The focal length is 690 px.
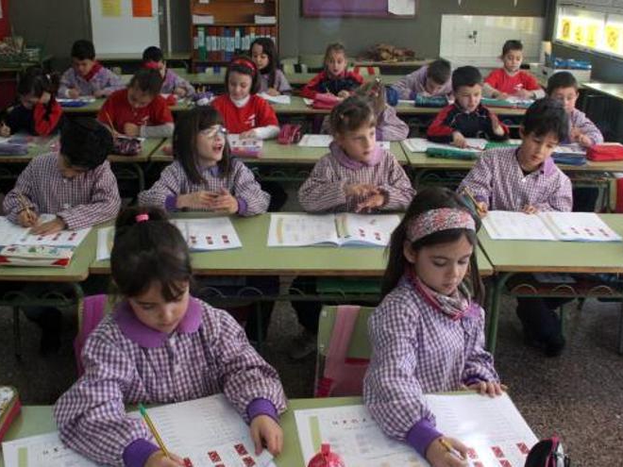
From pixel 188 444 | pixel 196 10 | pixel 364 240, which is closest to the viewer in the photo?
pixel 188 444

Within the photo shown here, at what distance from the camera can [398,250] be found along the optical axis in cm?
173

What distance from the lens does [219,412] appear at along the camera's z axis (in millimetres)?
1464

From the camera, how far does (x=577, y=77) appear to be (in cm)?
674

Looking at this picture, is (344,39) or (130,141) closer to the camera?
(130,141)

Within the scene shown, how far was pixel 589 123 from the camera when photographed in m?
4.27

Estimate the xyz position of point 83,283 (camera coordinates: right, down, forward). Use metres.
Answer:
(-0.88, 0.19, 2.64)

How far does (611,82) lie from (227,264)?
5.80 metres

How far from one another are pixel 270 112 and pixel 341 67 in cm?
141

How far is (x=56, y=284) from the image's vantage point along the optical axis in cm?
251

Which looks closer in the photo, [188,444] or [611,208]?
[188,444]

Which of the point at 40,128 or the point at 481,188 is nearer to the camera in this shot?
the point at 481,188

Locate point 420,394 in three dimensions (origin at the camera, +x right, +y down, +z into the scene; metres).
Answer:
(0.23, 0.34, 1.47)

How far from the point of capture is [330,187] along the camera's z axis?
2720 millimetres

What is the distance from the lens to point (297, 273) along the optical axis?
2249mm

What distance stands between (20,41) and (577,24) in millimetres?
5987

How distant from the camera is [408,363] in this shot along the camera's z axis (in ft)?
5.09

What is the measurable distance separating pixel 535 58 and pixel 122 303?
25.2 ft

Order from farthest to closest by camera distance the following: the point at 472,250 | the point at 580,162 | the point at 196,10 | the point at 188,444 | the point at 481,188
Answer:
the point at 196,10 > the point at 580,162 > the point at 481,188 > the point at 472,250 > the point at 188,444

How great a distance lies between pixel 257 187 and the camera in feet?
9.30

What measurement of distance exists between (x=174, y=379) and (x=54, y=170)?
1539 millimetres

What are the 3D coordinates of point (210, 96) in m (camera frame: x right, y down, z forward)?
(-0.77, -1.04, 5.21)

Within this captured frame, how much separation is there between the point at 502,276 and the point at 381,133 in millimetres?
1877
